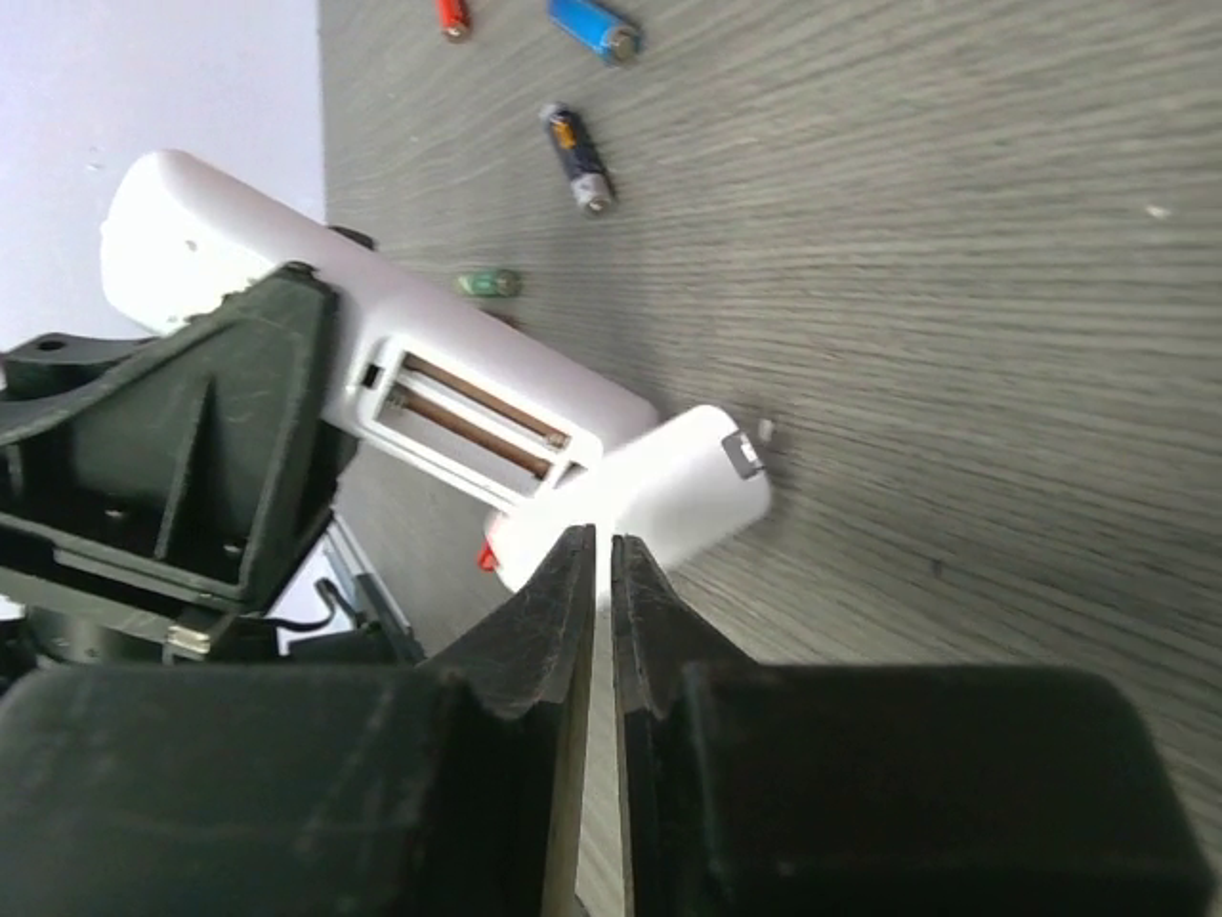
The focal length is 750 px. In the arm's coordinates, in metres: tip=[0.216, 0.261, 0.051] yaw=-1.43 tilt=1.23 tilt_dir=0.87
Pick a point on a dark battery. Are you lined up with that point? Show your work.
Dark battery: at (566, 128)
Spot straight below the gripper: (706, 536)
Error right in the image ≈ -0.076 m
Error up in the image ≈ 0.108 m
Image right, in the arm's axes = (cos(yaw), sin(yaw)) = (cos(-1.43), sin(-1.43)) = (0.140, -0.990)
Image up, in the arm's axes = (-sin(yaw), cos(yaw)) = (0.990, 0.140)
Move = error right * image right + error up * image up = -0.076 * (0.140, -0.990) + 0.108 * (0.990, 0.140) = (0.096, 0.090) m
Target = tip + move = (0.216, 0.261) + (0.096, 0.090) = (0.312, 0.351) m
Length of the move = sqrt(0.096^2 + 0.090^2) = 0.132 m
Lined up (within 0.02 m)? 0.132 >= 0.02, so no
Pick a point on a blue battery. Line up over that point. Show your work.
Blue battery: at (600, 29)
Spot straight below the gripper: (706, 536)
Error right in the image ≈ -0.051 m
Error up in the image ≈ 0.125 m
Image right, in the arm's axes = (cos(yaw), sin(yaw)) = (cos(-1.43), sin(-1.43)) = (0.140, -0.990)
Image up, in the arm's axes = (-sin(yaw), cos(yaw)) = (0.990, 0.140)
Move = error right * image right + error up * image up = -0.051 * (0.140, -0.990) + 0.125 * (0.990, 0.140) = (0.117, 0.068) m
Target = tip + move = (0.216, 0.261) + (0.117, 0.068) = (0.333, 0.329) m
Length of the move = sqrt(0.117^2 + 0.068^2) = 0.135 m
Already lined up (within 0.02 m)? 0.135 >= 0.02, so no
